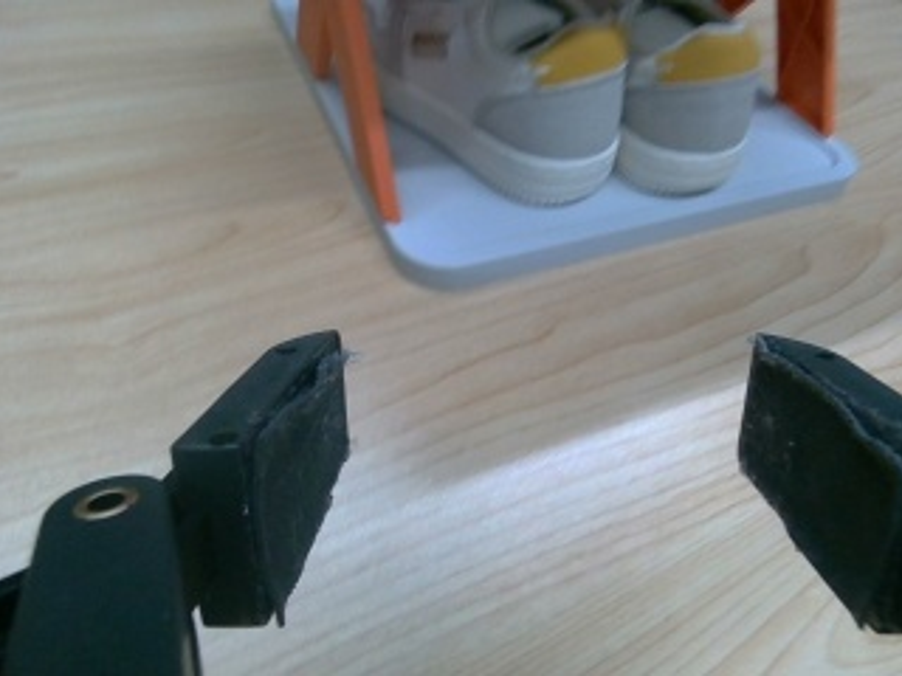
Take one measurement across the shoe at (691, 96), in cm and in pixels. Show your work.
Real span: about 5.1 cm
Edge pixels: (628, 96), (755, 98)
Span in pixels = sqrt((755 - 628)^2 + (98 - 96)^2) = 127 px
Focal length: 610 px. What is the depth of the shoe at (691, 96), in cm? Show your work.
Depth = focal length * real span / span in pixels = 610 * 5.1 / 127 = 24.5 cm
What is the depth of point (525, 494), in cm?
18.4
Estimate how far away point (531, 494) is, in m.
0.18
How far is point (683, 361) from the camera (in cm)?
22.4
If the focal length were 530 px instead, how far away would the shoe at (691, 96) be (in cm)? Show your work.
Depth = focal length * real span / span in pixels = 530 * 5.1 / 127 = 21.3 cm
